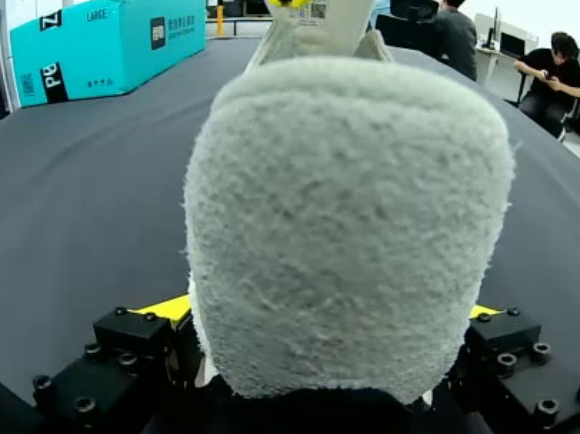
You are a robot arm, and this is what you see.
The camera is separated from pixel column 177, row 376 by 0.075 m.
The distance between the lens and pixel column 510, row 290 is 0.137 m.
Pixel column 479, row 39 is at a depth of 2.335 m.
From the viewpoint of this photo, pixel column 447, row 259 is 0.044 m away.
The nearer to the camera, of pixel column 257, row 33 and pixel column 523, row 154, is pixel column 523, row 154.
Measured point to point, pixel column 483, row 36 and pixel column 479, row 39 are 0.088 m apart.
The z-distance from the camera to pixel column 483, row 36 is 2.326 m.
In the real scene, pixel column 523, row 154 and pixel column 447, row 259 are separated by 0.350 m, point to point.
